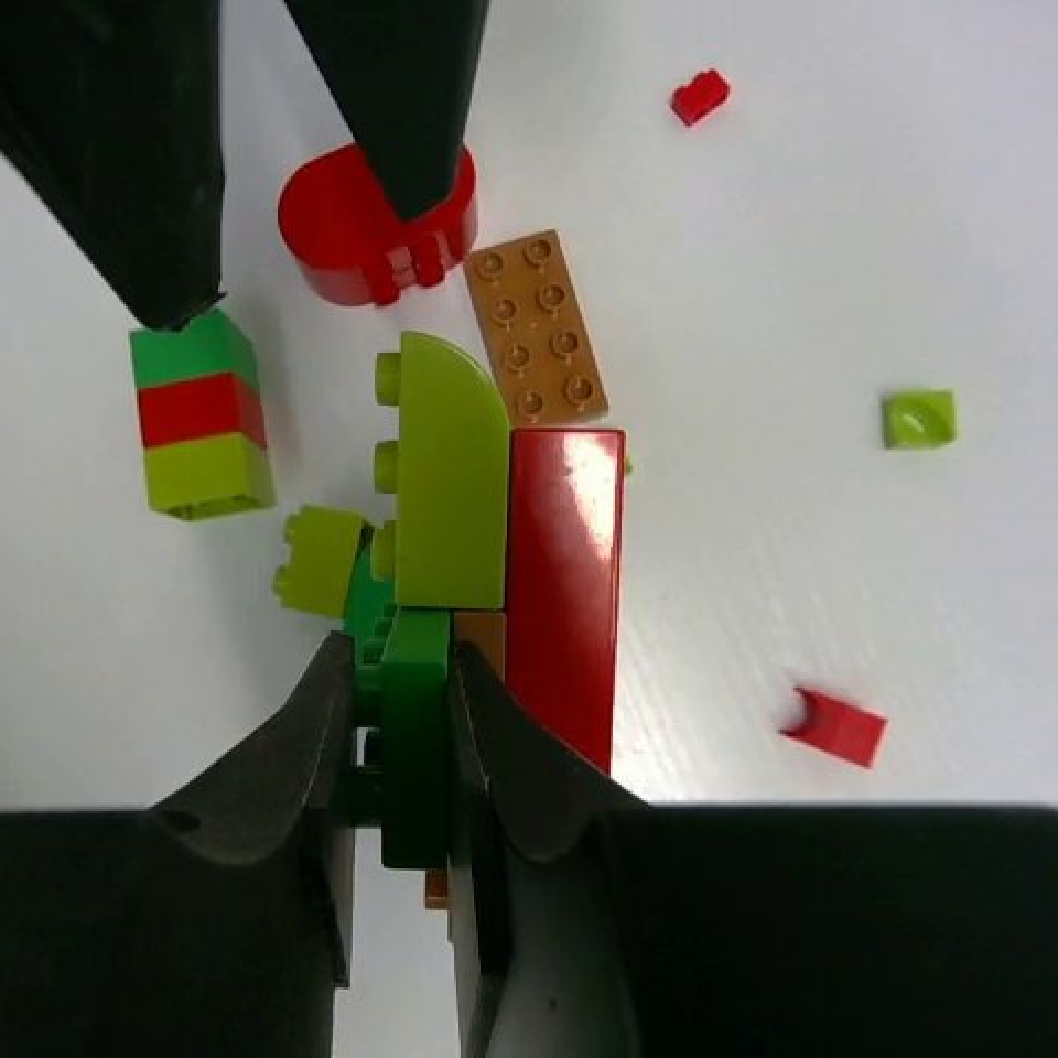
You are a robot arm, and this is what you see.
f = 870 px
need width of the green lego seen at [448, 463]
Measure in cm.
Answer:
Looks like 2.3 centimeters.
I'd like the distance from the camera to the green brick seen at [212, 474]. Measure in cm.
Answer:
It's about 26.2 centimeters away.
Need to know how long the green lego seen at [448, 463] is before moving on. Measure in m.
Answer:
0.045 meters, roughly.
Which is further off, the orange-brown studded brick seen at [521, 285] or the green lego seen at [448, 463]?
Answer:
The orange-brown studded brick sits farther back.
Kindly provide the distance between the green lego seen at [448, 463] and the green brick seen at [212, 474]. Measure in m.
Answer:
Around 0.132 meters, point to point.
